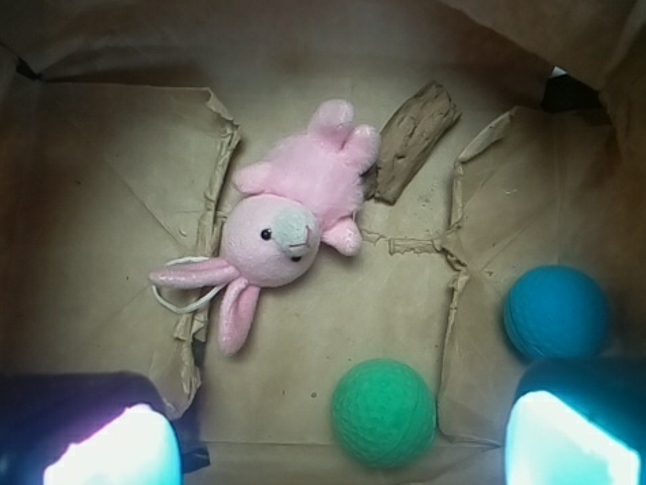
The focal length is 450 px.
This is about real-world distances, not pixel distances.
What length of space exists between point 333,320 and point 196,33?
13.9 cm

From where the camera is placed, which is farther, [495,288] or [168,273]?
[495,288]

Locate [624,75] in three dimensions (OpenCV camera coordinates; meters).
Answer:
(0.095, -0.052, 0.135)

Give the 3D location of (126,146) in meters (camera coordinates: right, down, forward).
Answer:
(-0.088, -0.043, 0.199)

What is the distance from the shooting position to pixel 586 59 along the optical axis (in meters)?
0.141

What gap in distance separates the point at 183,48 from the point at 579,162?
0.602 feet

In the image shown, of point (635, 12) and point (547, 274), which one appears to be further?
point (547, 274)

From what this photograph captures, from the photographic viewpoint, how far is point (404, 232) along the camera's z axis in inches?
7.99

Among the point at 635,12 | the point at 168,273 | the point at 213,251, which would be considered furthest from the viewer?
the point at 213,251

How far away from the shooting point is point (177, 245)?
19.5 centimetres

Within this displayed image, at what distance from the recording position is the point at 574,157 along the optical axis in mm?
195

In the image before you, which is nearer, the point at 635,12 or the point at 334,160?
the point at 635,12

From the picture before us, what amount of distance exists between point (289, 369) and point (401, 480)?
6.5 cm

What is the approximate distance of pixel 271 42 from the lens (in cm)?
19.9

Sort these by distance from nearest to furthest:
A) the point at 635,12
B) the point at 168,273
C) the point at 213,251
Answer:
the point at 635,12 → the point at 168,273 → the point at 213,251

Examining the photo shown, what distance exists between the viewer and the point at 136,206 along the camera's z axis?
0.197 metres

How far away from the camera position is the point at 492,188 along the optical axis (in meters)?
0.197

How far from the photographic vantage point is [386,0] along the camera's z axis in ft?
0.601

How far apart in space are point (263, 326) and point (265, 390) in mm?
27

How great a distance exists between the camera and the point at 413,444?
16.1 centimetres

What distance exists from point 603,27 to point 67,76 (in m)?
0.211

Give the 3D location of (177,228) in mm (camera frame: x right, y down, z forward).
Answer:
(-63, -6, 196)

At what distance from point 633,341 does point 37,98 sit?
0.899 ft
